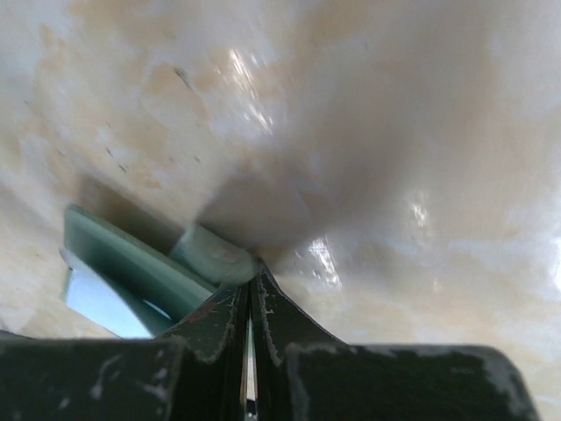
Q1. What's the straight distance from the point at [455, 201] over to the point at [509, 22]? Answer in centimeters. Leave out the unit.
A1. 4.3

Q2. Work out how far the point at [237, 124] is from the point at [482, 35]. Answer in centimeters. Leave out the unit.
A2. 5.9

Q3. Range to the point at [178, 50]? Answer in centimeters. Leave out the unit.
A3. 9.2

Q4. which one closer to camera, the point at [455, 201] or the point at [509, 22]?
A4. point at [509, 22]

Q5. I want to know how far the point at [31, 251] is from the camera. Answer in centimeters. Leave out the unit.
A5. 22.7

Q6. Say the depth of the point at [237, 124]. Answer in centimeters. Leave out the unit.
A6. 10.3

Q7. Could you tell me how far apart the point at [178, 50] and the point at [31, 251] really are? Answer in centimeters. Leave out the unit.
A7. 19.8

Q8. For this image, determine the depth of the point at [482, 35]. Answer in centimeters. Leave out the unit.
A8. 7.0

